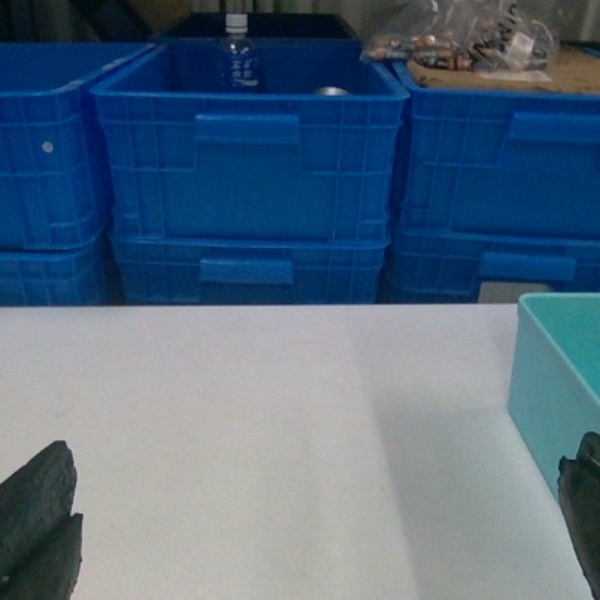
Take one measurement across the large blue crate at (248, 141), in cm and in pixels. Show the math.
Physical span: about 28.5 cm
Edge pixels: (108, 141), (394, 141)
Span in the image = 394 - 108 = 286 px
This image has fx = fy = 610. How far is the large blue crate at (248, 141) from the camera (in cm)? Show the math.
Depth = focal length * physical span / span in the image = 610 * 28.5 / 286 = 60.8 cm
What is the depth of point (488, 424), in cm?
47.3
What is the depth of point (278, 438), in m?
0.462
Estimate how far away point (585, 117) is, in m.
0.599
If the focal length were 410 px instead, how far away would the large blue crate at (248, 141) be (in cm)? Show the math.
Depth = focal length * physical span / span in the image = 410 * 28.5 / 286 = 40.9 cm
